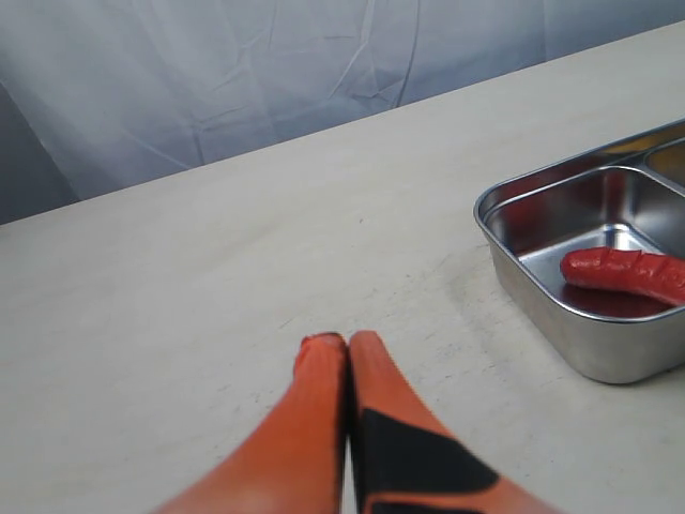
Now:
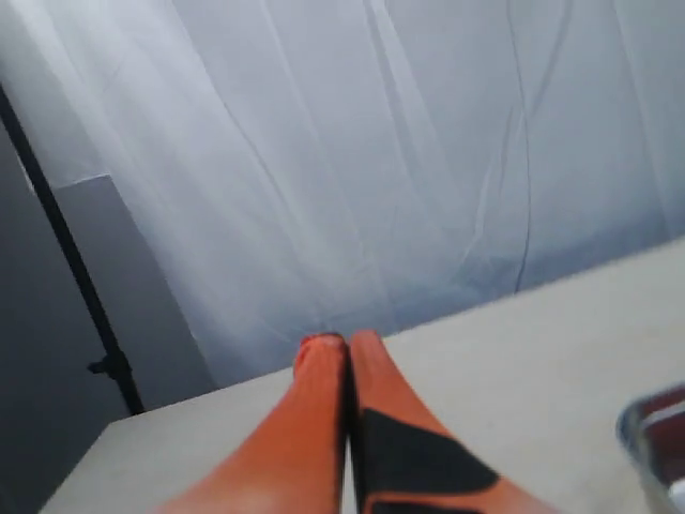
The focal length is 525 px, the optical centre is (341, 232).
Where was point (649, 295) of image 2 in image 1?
[518, 107]
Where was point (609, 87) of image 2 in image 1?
out of view
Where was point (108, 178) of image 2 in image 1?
out of view
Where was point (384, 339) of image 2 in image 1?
[262, 153]
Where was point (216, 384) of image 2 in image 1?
[77, 200]
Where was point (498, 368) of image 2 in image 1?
[373, 175]
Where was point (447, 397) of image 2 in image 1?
[322, 202]
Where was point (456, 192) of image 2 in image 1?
out of view
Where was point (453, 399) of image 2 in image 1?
[327, 203]
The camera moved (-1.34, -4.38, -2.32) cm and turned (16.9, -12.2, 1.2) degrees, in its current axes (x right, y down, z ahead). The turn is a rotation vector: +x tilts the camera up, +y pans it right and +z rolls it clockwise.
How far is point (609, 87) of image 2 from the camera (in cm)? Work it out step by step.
Same point in image 1: out of view, so can't triangulate
Depth by eye ≈ 70.0 cm
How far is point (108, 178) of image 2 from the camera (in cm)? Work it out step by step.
Same point in image 1: out of view, so can't triangulate
Depth by eye ≈ 73.1 cm
